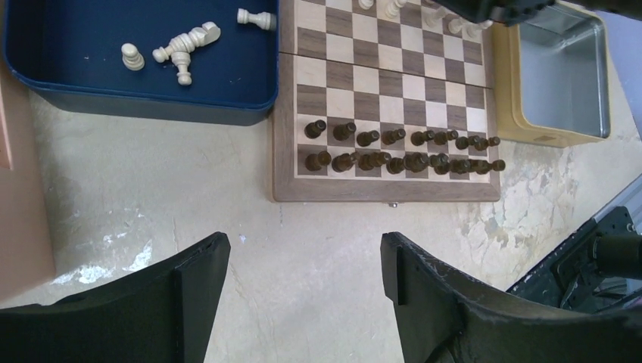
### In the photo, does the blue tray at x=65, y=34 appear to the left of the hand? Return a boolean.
true

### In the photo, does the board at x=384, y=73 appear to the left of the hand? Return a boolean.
false

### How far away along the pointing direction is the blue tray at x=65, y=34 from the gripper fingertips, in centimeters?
19.2cm

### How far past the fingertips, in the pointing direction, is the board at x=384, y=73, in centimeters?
24.7cm

